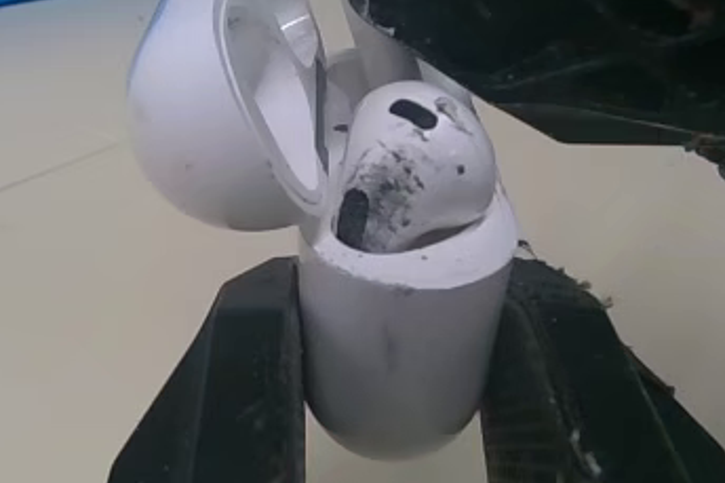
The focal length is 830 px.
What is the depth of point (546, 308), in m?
0.07
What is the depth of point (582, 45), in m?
0.08
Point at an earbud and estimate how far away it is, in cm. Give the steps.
Location: (420, 174)
Endpoints: (409, 248), (430, 85)
Span in pixels = √((430 − 409)² + (248 − 85)²) = 164 px
Actual span ≈ 1.5 cm
Distance = focal length × actual span / span in pixels = 830 × 1.5 / 164 = 7.6 cm
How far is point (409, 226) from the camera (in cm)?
7.2
